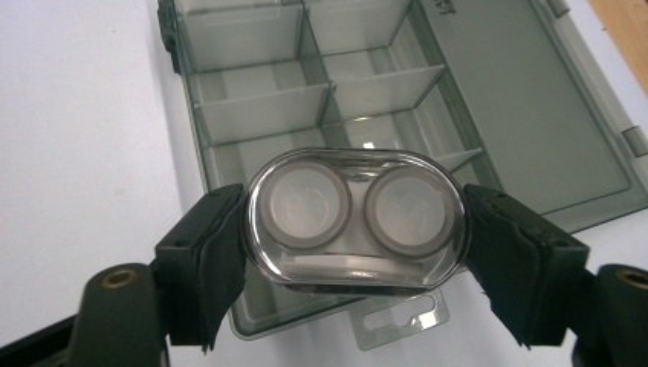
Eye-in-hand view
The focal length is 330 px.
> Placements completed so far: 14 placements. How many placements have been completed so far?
14 placements
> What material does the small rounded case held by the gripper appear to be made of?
Clear plastic
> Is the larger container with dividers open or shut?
The larger container with dividers is open.
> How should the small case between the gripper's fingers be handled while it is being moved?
It should be held with a gentle, steady grip from both ends and kept level so that its contents do not shift.
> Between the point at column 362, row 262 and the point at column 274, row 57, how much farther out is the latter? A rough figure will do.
My estimate is 124 millimetres.
